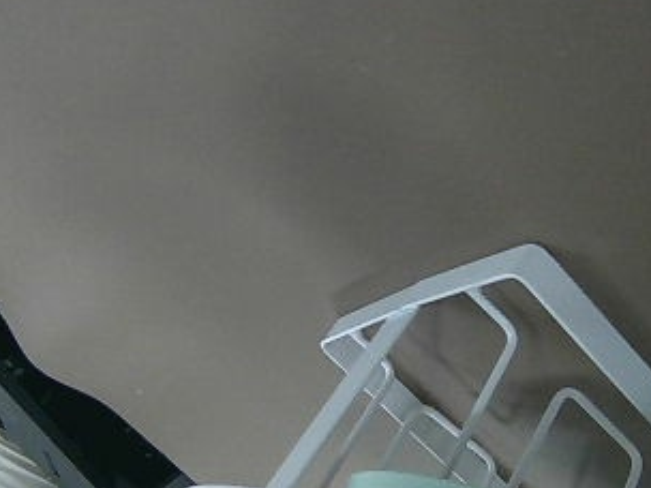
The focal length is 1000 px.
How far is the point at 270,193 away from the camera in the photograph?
372 millimetres

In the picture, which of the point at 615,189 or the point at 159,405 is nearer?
the point at 615,189

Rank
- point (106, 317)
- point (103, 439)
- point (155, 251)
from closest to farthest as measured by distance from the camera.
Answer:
point (155, 251) < point (106, 317) < point (103, 439)

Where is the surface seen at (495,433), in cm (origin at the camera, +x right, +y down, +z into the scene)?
(7.0, 7.8, 40.2)

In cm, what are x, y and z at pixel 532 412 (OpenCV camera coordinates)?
(7.9, 6.4, 37.2)

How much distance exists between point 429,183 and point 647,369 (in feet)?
0.300

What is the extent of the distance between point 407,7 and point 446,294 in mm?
98

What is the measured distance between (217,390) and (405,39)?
1.017ft

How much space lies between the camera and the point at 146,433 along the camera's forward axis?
680 mm

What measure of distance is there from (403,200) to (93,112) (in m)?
0.144

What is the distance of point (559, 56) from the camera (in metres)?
0.249

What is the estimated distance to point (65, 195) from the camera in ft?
1.563

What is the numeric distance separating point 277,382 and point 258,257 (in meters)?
0.101

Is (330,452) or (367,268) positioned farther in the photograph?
(330,452)

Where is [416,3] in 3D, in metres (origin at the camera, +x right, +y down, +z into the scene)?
(0.024, -0.062, 0.265)

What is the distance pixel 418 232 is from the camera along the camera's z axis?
335 millimetres

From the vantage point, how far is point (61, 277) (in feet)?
1.822

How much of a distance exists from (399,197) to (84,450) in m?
0.459

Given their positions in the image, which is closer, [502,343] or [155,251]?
[502,343]

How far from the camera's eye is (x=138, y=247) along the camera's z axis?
1.549 ft

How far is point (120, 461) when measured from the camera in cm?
71.9

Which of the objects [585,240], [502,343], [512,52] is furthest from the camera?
[502,343]

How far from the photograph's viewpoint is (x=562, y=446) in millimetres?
377
